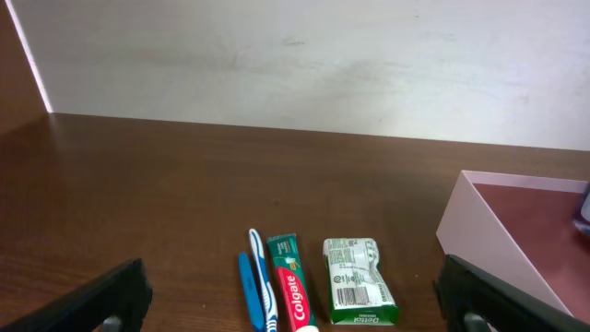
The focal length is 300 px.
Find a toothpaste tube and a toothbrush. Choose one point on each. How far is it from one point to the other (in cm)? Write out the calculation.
Toothpaste tube: at (281, 243), depth ≈ 32.7 cm
Toothbrush: at (269, 301), depth ≈ 26.3 cm
Difference in the image plane ≈ 3.5 cm
Depth difference = 32.7 − 26.3 = 6.4 cm
Distance = √(difference in the image plane² + depth difference²) = √(3.5² + 6.4²) = 7.3 cm
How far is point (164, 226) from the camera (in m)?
0.358
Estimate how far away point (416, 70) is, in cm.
56.1
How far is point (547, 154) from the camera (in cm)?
59.1
